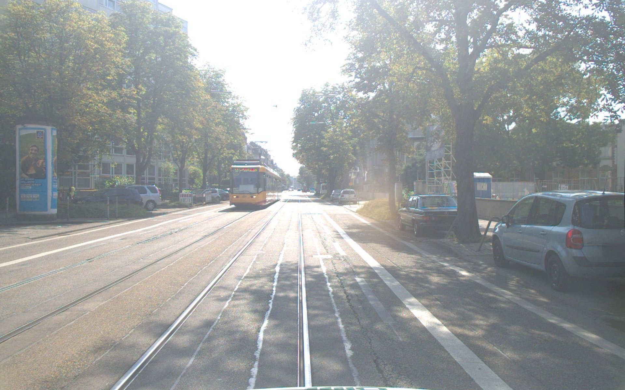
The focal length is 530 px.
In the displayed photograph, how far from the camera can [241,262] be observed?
10.6m

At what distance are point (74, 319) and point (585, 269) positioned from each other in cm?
728

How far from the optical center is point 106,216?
85.4ft

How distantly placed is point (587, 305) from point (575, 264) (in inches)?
38.1

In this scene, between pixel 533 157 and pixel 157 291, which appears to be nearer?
pixel 157 291

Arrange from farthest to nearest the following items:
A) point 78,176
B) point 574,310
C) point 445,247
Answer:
point 78,176
point 445,247
point 574,310

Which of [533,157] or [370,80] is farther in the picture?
[533,157]

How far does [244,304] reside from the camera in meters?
6.77

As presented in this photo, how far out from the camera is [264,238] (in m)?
15.6

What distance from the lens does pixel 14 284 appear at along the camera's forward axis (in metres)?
8.06

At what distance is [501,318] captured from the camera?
6.42 metres

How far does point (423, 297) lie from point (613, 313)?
2.44 metres

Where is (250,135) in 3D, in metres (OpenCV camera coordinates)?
(-8.45, -6.73, 65.83)

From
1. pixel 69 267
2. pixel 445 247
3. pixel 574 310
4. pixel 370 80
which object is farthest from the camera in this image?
pixel 370 80

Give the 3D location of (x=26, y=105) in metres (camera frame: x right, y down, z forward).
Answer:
(-13.37, -3.79, 24.15)

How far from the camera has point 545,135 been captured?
152 feet

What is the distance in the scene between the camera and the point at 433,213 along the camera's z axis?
1758 centimetres

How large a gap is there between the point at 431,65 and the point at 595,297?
9.02 m

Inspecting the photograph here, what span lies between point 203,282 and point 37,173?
55.4 feet

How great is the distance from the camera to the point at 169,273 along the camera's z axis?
9144 mm

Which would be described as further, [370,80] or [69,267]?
[370,80]

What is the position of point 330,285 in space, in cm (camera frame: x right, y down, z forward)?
(20, 141, 828)

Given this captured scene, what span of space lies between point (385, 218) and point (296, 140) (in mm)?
49884
